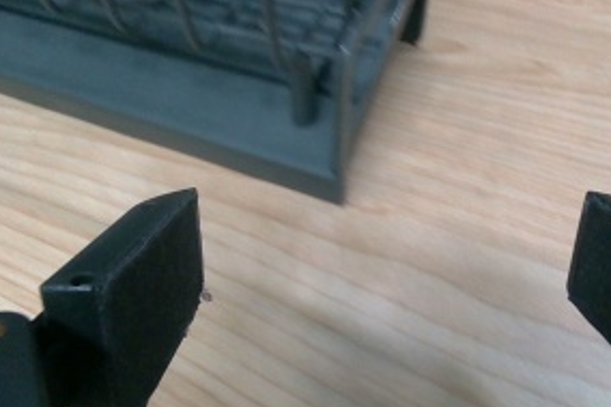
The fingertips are 3.6 centimeters off the table.
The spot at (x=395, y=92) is 0.0 centimeters above the table.
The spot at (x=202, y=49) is 2.6 centimeters above the table.
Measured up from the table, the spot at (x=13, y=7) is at 2.5 centimeters.
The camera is 13.3 centimeters above the table.
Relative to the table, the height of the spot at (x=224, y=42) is 2.6 centimeters.
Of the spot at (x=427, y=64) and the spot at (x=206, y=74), the spot at (x=427, y=64) is lower.
